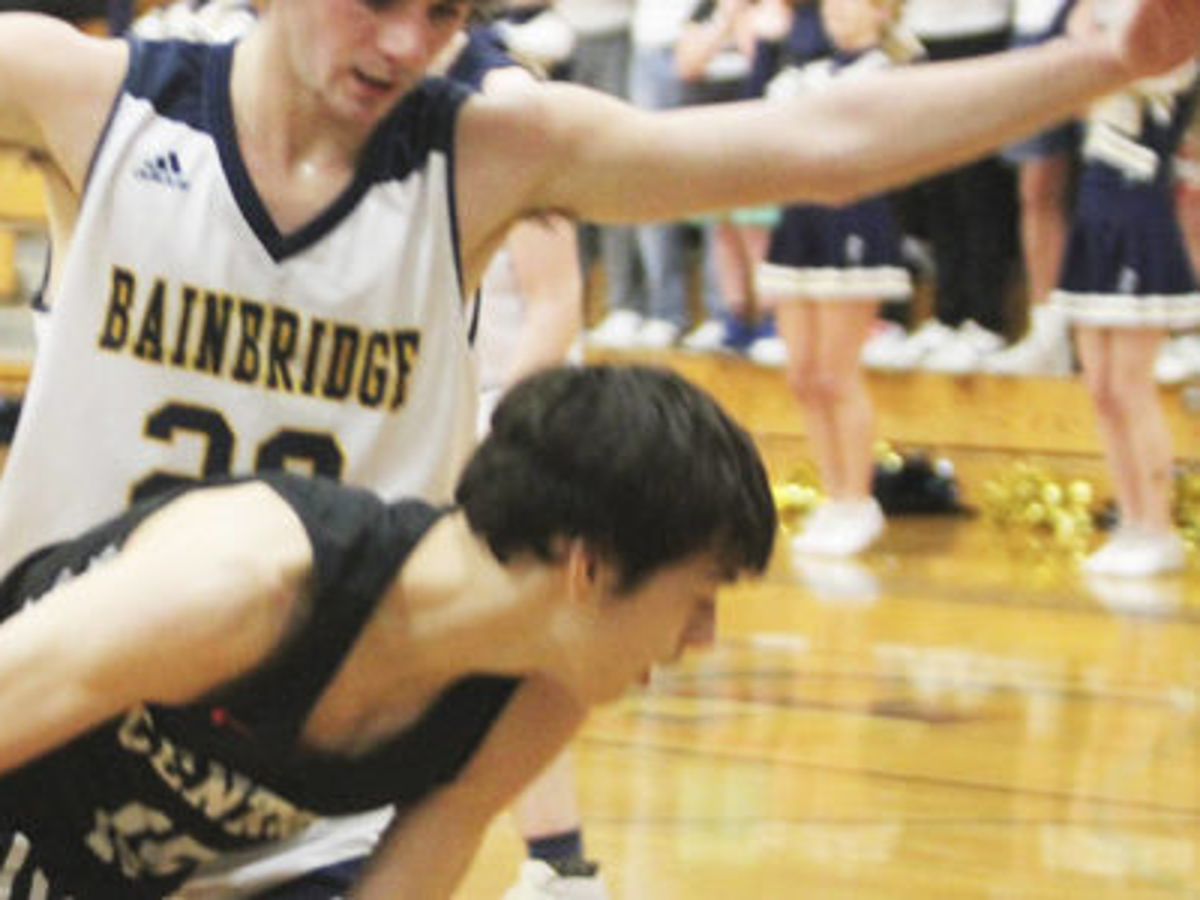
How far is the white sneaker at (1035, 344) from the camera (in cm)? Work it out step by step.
Opposite edges: (986, 361), (1074, 361)
Physical span parallel to the image plane ≈ 29.4 cm
Span in pixels = 1074 − 986 = 88 px
Focal length ≈ 4530 px
Distance = focal length × physical span / span in pixels = 4530 × 29.4 / 88 = 1513.4 cm
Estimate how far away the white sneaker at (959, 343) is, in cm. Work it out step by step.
Opposite edges: (927, 370), (979, 323)
Physical span parallel to the image plane ≈ 23.6 cm
Span in pixels = √((979 − 927)² + (370 − 323)²) = 70 px
Distance = focal length × physical span / span in pixels = 4530 × 23.6 / 70 = 1527.3 cm
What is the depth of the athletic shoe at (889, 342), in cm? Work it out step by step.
Opposite edges: (861, 352), (924, 352)
Physical span parallel to the image plane ≈ 21.6 cm
Span in pixels = 924 − 861 = 63 px
Distance = focal length × physical span / span in pixels = 4530 × 21.6 / 63 = 1553.1 cm
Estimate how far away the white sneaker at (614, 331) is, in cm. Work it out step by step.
Opposite edges: (590, 330), (639, 330)
Physical span parallel to the image plane ≈ 18.6 cm
Span in pixels = 639 − 590 = 49 px
Distance = focal length × physical span / span in pixels = 4530 × 18.6 / 49 = 1719.6 cm
